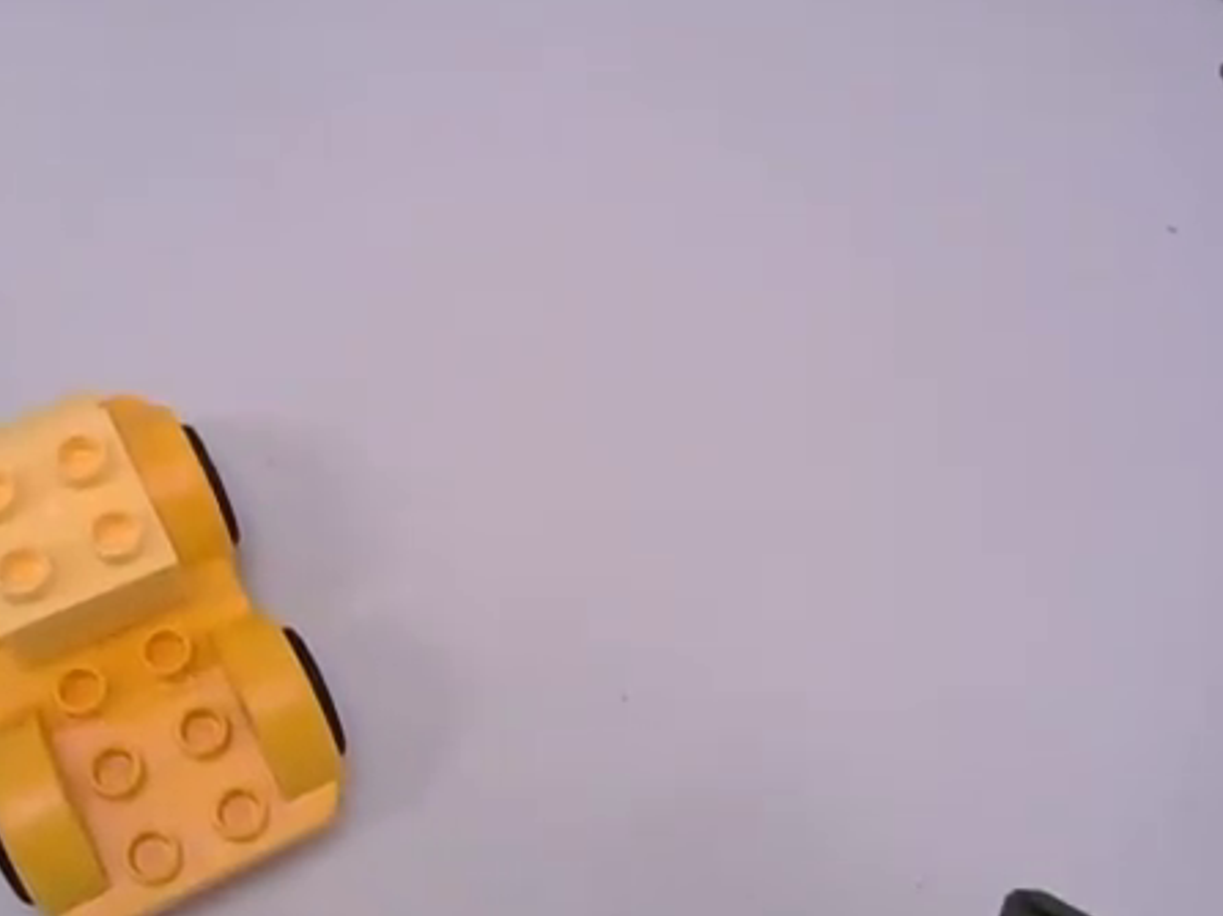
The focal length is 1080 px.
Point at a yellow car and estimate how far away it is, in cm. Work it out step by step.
Position in the image: (160, 744)
Edge pixels: (8, 424), (209, 884)
Size in pixels = √((209 − 8)² + (884 − 424)²) = 502 px
True size ≈ 8.6 cm
Distance from the camera = focal length × true size ÷ size in pixels = 1080 × 8.6 ÷ 502 = 18.5 cm
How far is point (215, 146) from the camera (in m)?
0.266
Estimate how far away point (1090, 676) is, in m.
0.238
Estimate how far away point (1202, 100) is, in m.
0.322
